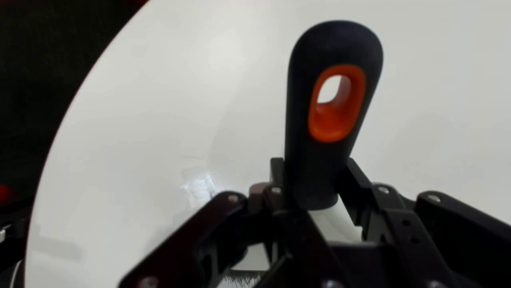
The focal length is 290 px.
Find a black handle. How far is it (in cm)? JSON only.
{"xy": [337, 48], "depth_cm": 9.9}
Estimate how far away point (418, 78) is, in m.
0.313
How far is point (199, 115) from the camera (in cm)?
31.1
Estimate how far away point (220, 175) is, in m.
0.319
